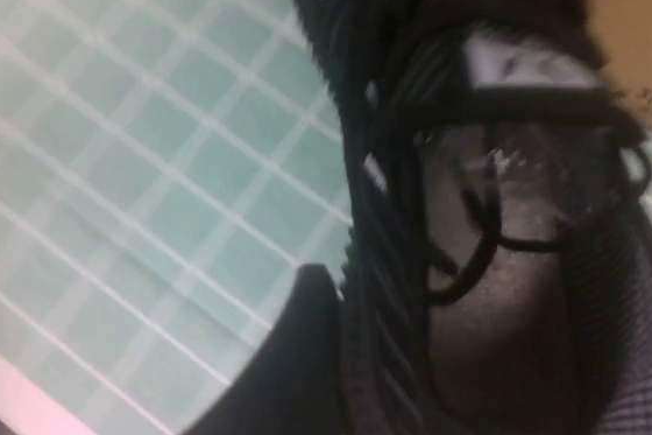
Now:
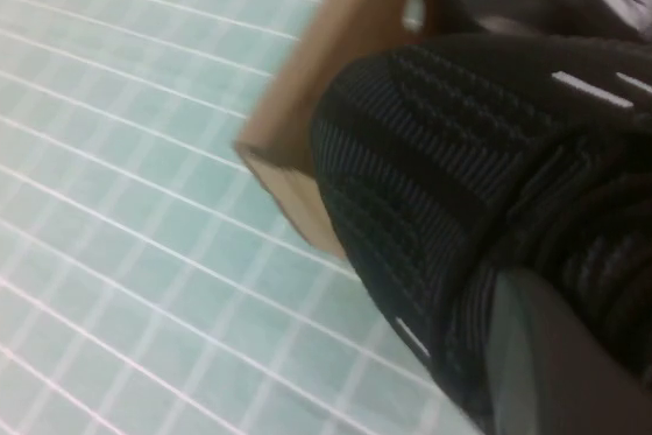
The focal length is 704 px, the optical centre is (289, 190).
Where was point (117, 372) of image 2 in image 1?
out of view
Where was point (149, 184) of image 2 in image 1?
out of view
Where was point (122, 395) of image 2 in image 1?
[58, 5]
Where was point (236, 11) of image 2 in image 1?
out of view
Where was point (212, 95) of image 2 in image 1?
out of view
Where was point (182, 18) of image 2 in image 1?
out of view
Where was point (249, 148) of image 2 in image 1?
out of view
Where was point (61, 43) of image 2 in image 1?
out of view
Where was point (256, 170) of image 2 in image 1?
out of view
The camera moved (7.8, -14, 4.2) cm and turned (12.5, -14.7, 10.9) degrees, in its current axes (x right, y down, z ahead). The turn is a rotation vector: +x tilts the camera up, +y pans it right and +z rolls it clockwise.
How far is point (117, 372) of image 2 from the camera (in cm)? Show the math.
Same point in image 1: out of view, so can't triangulate
Estimated depth: about 51.0 cm
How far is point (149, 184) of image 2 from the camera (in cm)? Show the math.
Same point in image 1: out of view, so can't triangulate
Estimated depth: about 58.3 cm
